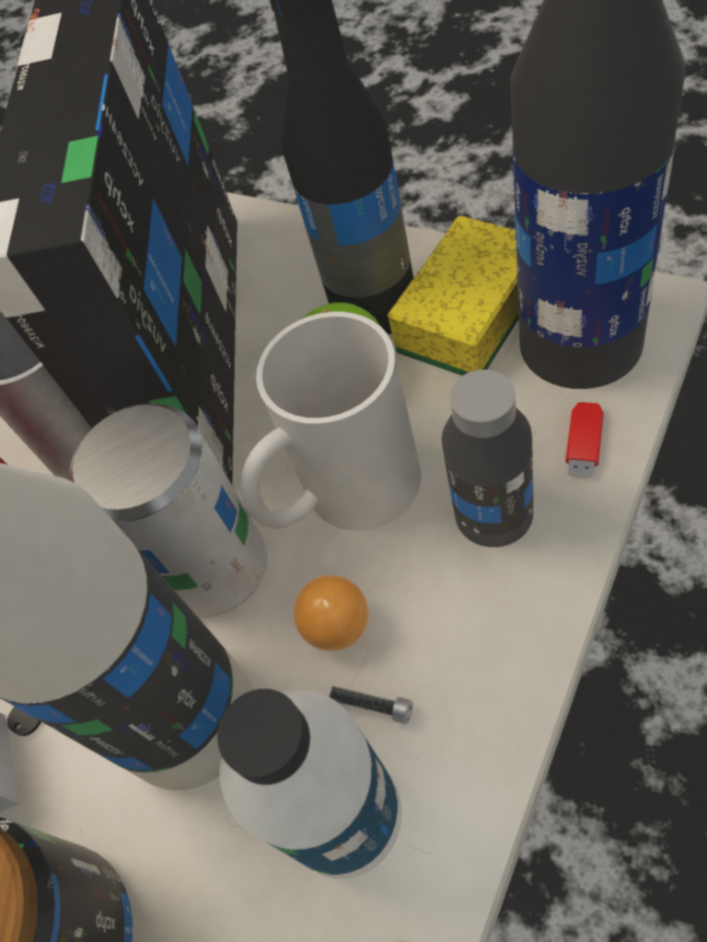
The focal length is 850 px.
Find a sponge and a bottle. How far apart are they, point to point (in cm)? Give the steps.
Sponge: at (460, 299), depth ≈ 52.6 cm
Bottle: at (307, 781), depth ≈ 30.3 cm
Gap across the image ≈ 23.1 cm
Depth gap = 52.6 − 30.3 = 22.3 cm
Total distance = √(gap across the image² + depth gap²) = √(23.1² + 22.3²) = 32.1 cm
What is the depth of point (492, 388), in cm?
39.4
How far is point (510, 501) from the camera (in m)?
0.435
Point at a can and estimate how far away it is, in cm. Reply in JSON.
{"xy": [173, 504], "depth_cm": 38.9}
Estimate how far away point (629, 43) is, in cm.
34.7
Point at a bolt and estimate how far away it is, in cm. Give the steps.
Location: (375, 703)
Opposite edges: (329, 692), (411, 712)
Size in the image = √((411 − 329)² + (712 − 692)²) = 84 px
Actual size ≈ 4.4 cm
Depth = focal length × actual size ÷ size in the image = 850 × 4.4 ÷ 84 = 44.5 cm
